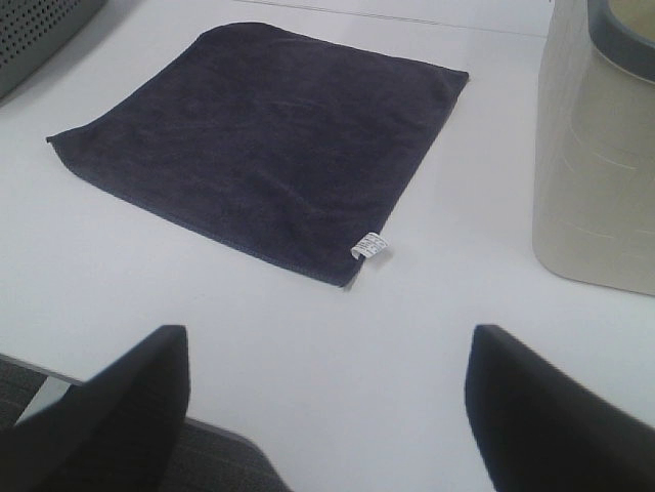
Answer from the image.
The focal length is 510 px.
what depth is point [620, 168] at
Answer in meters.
0.315
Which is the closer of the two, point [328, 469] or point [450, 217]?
point [328, 469]
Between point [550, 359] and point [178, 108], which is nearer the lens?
point [550, 359]
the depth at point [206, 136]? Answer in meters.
0.540
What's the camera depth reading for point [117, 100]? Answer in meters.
0.589
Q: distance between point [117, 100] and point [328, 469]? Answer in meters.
0.464
